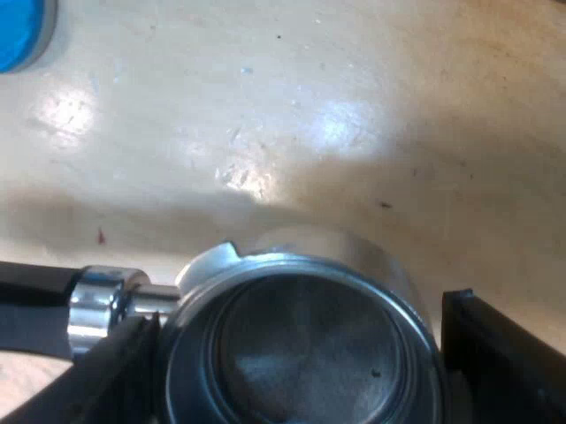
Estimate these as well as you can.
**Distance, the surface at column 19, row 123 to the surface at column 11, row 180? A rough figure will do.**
2 centimeters

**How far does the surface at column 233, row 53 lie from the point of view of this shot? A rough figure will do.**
17 centimeters

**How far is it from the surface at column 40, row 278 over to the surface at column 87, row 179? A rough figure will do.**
6 centimeters

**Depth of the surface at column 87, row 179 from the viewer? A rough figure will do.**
19 centimeters

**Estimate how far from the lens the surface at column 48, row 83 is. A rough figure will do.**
18 centimeters

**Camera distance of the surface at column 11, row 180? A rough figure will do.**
20 centimeters

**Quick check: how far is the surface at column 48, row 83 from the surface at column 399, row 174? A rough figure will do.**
12 centimeters

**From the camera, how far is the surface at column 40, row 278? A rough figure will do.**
14 centimeters

